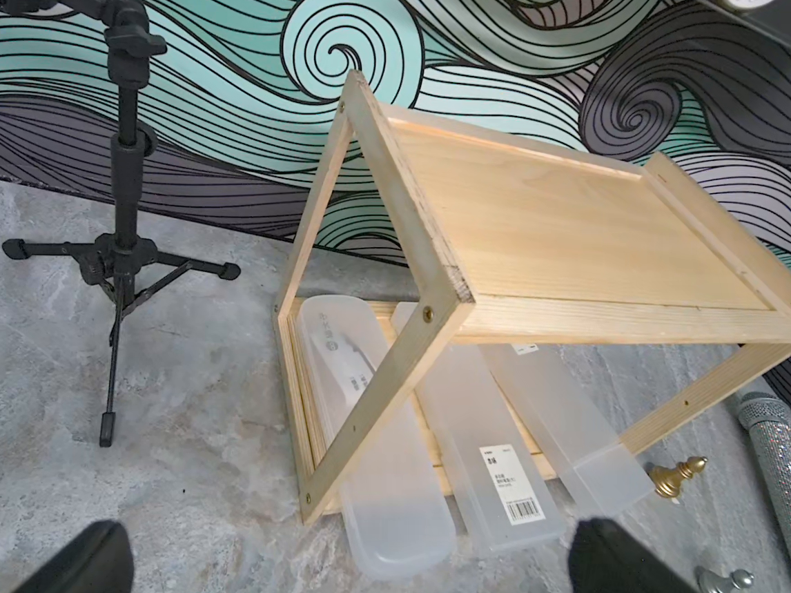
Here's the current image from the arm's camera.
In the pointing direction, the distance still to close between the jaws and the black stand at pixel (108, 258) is 9.5 inches.
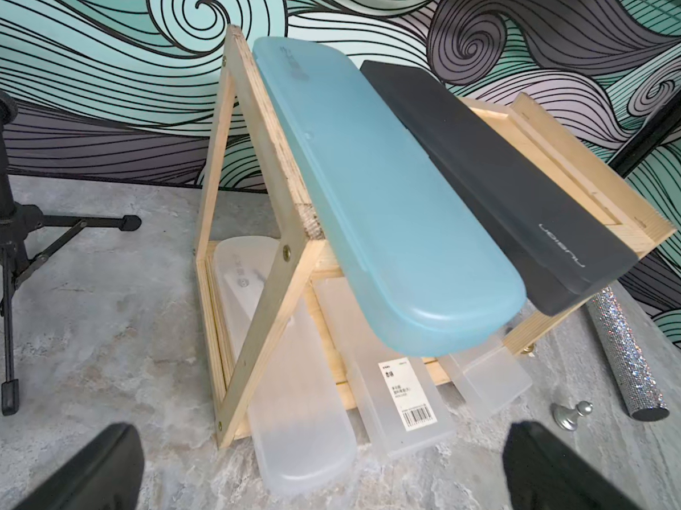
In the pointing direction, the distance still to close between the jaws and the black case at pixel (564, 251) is 4.5 inches.
